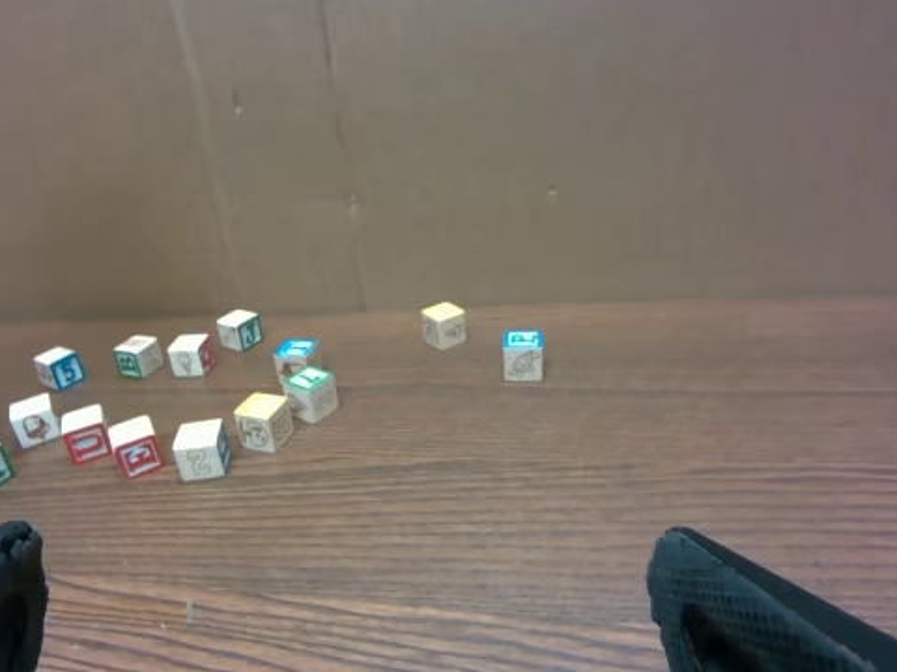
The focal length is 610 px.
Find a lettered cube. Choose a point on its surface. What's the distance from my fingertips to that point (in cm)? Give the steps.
Where the fingertips would meet: pixel (359, 555), depth: about 9.5 cm
Lettered cube: pixel (522, 342), depth: about 47.5 cm
Ahead = object depth - fingertip depth = 47.5 - 9.5 = 38.0 cm
Right of the fingertips: about 12.7 cm
Down from the fingertips: about -2.8 cm
Straight-line distance = sqrt(ahead^2 + right^2 + down^2) = sqrt(38.0^2 + 12.7^2 + (-2.8)^2) = 40.2 cm
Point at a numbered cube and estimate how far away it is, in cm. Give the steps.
Location: (202, 441)
Opposite edges: (197, 423), (205, 479)
Apparent span = sqrt((205 - 197)^2 + (479 - 423)^2) = 57 px
Real span: about 3.9 cm
Depth = focal length * real span / apparent span = 610 * 3.9 / 57 = 41.7 cm
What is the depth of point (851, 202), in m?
0.518
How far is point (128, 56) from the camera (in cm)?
60.1
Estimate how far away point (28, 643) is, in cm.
8.8
